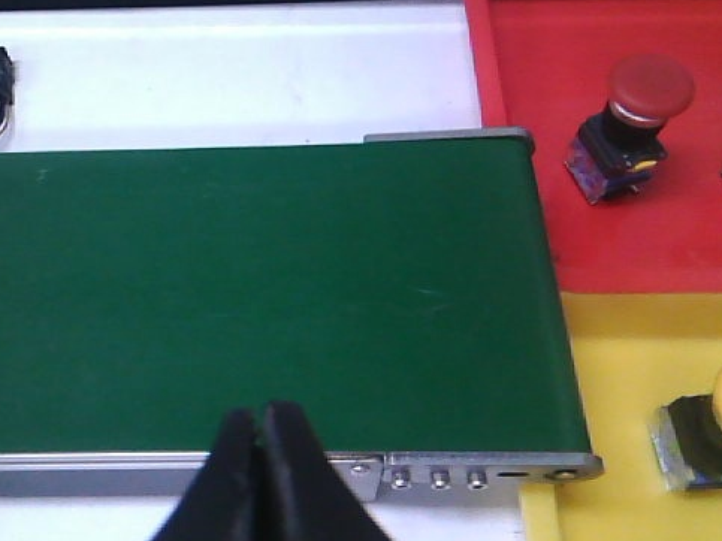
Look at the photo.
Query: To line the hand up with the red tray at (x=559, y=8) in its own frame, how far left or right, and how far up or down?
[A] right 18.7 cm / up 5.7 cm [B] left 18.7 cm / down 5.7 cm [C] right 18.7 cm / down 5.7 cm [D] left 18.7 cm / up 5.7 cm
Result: [A]
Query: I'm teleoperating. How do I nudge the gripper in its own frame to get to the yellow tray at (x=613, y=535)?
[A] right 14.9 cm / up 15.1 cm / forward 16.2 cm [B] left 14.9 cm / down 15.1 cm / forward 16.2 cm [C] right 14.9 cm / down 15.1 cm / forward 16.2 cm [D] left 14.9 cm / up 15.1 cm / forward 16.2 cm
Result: [C]
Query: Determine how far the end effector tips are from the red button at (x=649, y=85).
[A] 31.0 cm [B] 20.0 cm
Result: [A]
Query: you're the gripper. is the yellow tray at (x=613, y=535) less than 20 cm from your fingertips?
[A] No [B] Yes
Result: [A]
